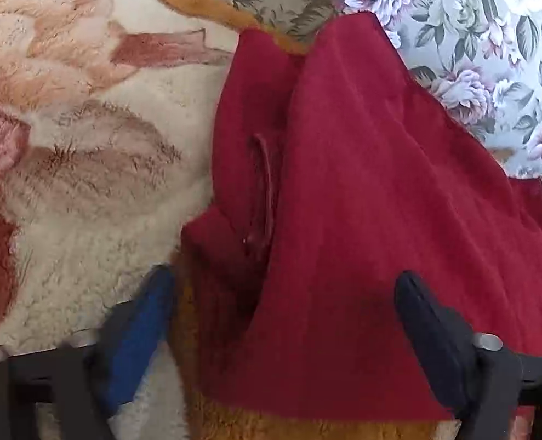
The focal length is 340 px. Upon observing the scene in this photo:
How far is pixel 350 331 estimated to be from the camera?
0.118 meters

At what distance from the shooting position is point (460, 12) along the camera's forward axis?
0.790 feet

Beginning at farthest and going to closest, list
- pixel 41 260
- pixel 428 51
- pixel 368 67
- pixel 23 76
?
pixel 428 51 > pixel 368 67 > pixel 23 76 > pixel 41 260

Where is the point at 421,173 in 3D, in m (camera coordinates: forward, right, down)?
(0.172, 0.083, -0.024)

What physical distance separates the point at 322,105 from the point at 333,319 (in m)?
0.099

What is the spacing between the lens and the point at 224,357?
0.359 ft

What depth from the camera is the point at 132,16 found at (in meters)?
0.181

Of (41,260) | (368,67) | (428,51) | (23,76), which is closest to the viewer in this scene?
(41,260)

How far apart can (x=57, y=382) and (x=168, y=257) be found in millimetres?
68

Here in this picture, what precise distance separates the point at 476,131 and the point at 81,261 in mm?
389

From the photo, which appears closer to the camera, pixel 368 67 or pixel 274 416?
pixel 274 416

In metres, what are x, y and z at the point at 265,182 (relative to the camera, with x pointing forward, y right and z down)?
(0.136, -0.002, -0.015)

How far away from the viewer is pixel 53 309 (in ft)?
0.301

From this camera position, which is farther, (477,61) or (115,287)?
(477,61)

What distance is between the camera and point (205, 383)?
106 mm

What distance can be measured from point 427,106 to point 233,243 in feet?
0.710

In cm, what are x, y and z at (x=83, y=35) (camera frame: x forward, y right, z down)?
(15.2, -11.0, -10.3)

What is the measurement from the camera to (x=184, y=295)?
119 mm

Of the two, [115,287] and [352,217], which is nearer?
[115,287]

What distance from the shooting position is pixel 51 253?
10.0cm

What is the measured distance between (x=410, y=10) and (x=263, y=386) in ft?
1.008

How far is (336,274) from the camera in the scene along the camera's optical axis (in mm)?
123

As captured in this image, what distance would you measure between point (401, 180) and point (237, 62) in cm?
11.2
